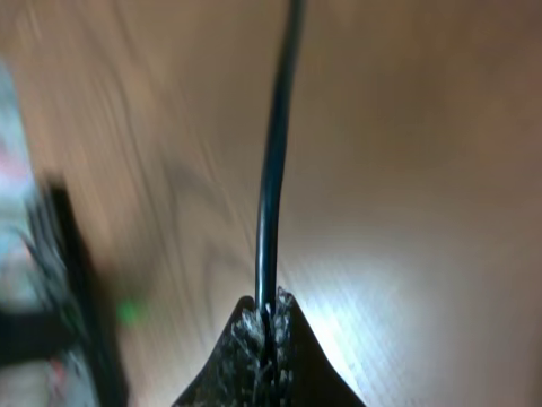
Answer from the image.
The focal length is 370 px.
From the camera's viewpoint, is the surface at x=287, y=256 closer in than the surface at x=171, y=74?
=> yep
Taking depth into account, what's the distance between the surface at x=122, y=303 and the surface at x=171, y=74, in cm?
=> 25.2 cm
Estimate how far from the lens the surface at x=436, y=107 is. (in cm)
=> 24.5 cm
